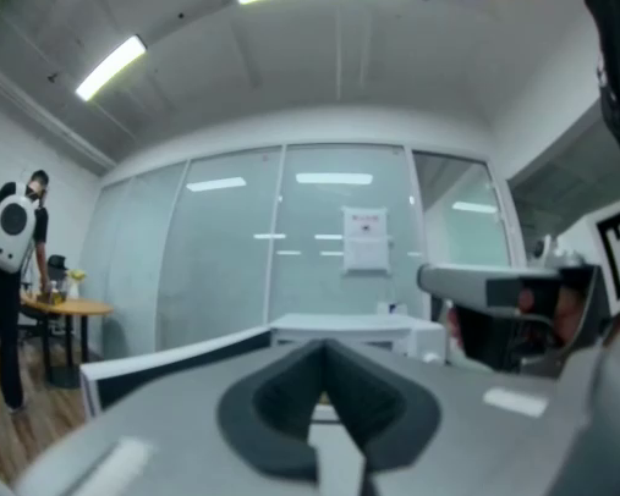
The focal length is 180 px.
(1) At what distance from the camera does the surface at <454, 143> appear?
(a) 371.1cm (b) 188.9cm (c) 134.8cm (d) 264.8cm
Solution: c
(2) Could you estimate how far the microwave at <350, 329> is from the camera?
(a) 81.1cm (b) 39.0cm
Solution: b
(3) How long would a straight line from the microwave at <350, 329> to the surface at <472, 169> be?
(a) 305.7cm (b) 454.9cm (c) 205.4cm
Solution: c
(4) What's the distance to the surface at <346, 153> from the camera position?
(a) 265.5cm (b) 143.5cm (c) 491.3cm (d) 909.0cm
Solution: b
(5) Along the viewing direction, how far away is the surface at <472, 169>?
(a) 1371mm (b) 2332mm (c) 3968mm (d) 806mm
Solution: a
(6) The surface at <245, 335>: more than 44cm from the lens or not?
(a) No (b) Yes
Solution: a
